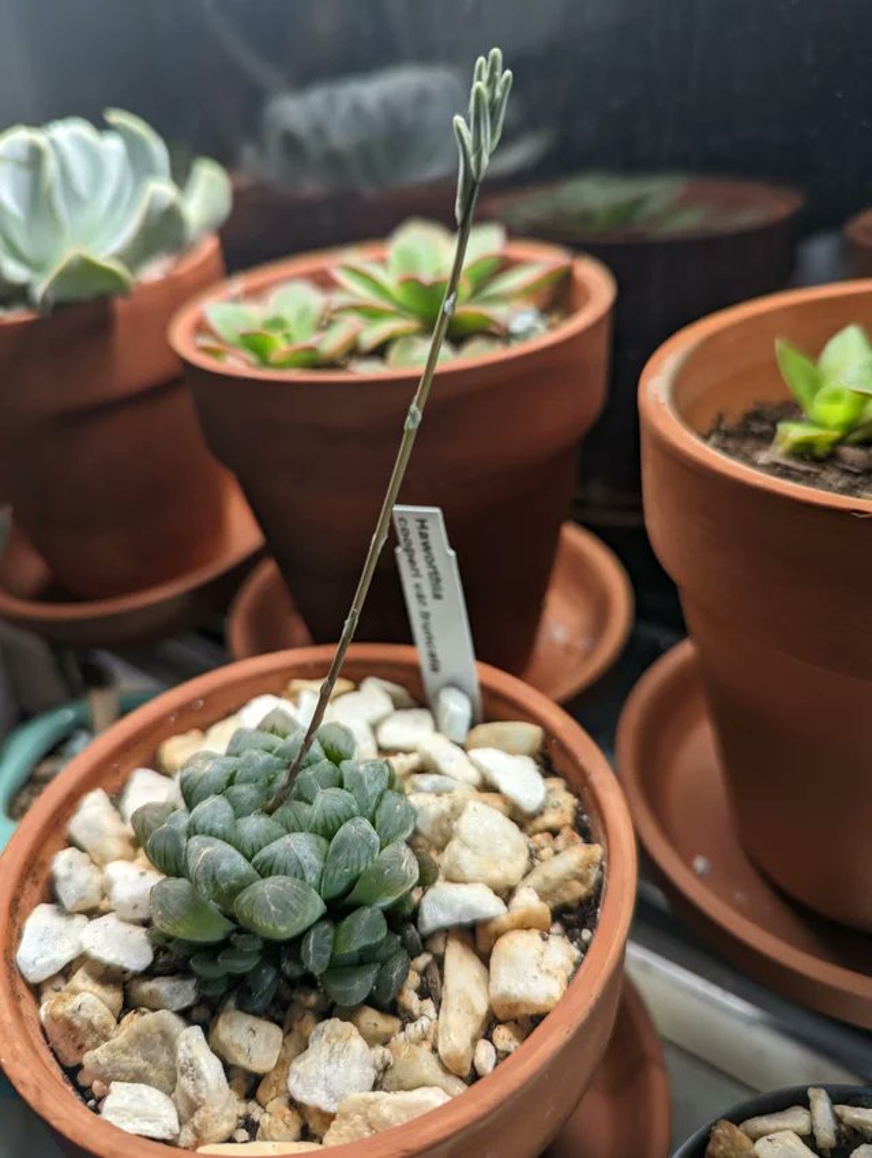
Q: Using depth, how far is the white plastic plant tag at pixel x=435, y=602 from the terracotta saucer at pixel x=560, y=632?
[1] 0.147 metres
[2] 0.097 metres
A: 2
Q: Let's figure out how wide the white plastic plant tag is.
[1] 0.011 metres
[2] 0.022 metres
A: 1
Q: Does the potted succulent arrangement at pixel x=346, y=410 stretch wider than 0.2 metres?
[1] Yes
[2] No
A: 2
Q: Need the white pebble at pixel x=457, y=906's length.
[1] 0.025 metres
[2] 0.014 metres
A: 2
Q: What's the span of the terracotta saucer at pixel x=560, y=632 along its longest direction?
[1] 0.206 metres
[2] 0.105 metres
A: 2
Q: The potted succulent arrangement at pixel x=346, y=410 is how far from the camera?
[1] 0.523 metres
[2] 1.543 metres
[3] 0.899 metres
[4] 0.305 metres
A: 4
